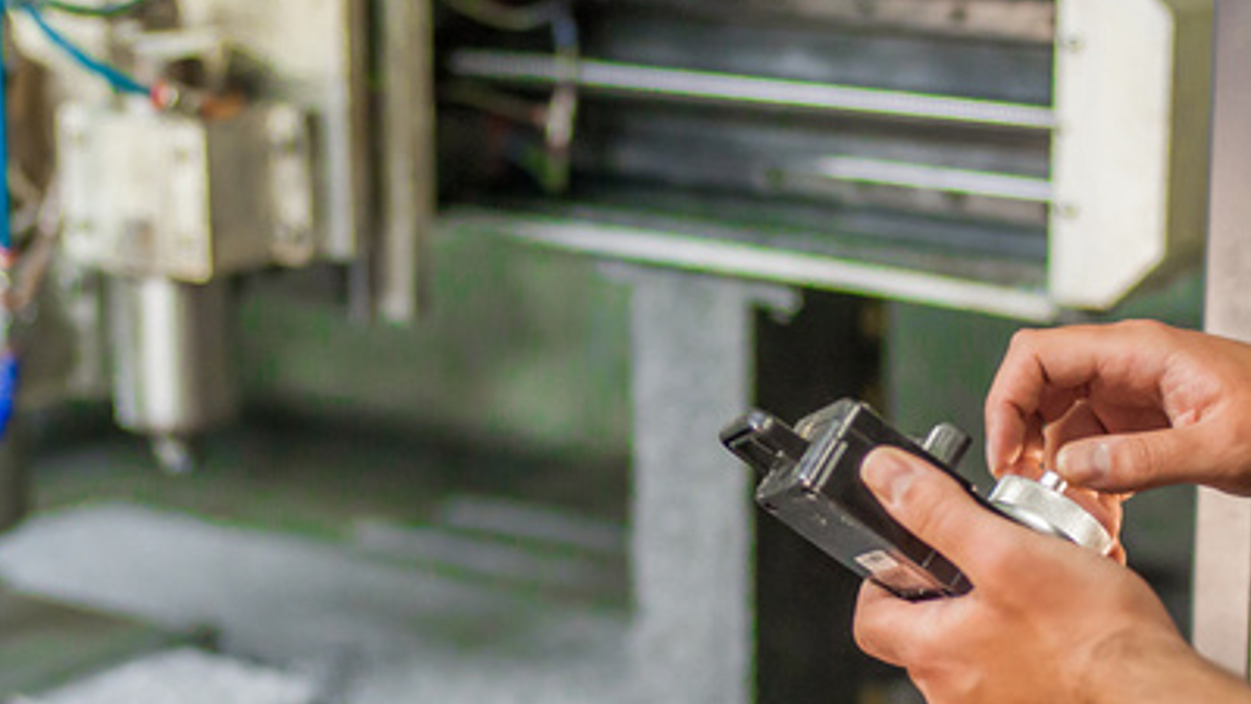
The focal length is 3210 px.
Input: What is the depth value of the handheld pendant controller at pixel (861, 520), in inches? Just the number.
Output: 57.3
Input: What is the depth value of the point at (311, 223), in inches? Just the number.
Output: 85.2
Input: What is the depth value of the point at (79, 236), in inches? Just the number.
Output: 84.2
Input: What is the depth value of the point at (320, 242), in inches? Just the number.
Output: 85.9
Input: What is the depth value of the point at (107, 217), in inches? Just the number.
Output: 83.5
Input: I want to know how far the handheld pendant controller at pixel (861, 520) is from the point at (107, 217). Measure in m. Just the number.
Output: 0.828
